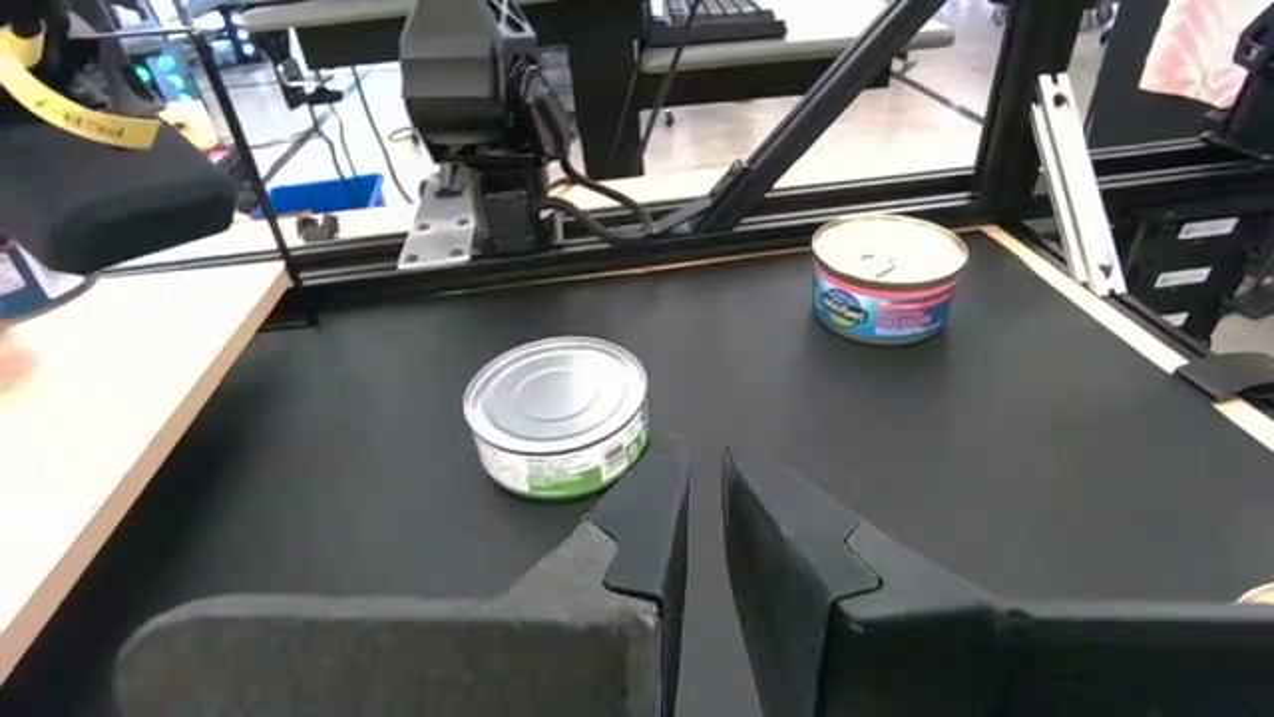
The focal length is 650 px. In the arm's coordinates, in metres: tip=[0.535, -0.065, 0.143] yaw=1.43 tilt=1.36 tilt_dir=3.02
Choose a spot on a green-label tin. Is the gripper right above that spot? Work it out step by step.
Green-label tin: at (560, 411)
Where the gripper would land: below the image
Offset right in the image ≈ -0.056 m
Offset up in the image ≈ 0.154 m
Image right, in the arm's axes = (cos(yaw), sin(yaw)) = (cos(1.43), sin(1.43)) = (0.140, 0.990)
Image up, in the arm's axes = (-sin(yaw), cos(yaw)) = (-0.990, 0.140)
Move = offset right × image right + offset up × image up = -0.056 × (0.140, 0.990) + 0.154 × (-0.990, 0.140) = (-0.160, -0.034) m
Target = tip + move = (0.535, -0.065) + (-0.160, -0.034) = (0.375, -0.099) m
Length of the move = √((-0.160)² + (-0.034)²) = 0.164 m
Lined up (within 0.02 m)? 0.164 ≥ 0.02, so no
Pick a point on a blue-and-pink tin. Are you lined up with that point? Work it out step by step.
Blue-and-pink tin: at (890, 275)
Where the gripper would land: below the image
Offset right in the image ≈ 0.119 m
Offset up in the image ≈ 0.243 m
Image right, in the arm's axes = (cos(yaw), sin(yaw)) = (cos(1.43), sin(1.43)) = (0.140, 0.990)
Image up, in the arm's axes = (-sin(yaw), cos(yaw)) = (-0.990, 0.140)
Move = offset right × image right + offset up × image up = 0.119 × (0.140, 0.990) + 0.243 × (-0.990, 0.140) = (-0.224, 0.152) m
Target = tip + move = (0.535, -0.065) + (-0.224, 0.152) = (0.311, 0.087) m
Length of the move = √((-0.224)² + 0.152²) = 0.271 m
Lined up (within 0.02 m)? 0.271 ≥ 0.02, so no
